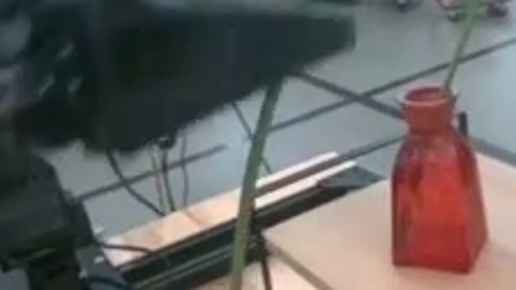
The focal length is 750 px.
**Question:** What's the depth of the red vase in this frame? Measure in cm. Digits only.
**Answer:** 46.9

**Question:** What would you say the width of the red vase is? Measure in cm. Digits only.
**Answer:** 5.3

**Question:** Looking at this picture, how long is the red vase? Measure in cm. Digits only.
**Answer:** 11.4

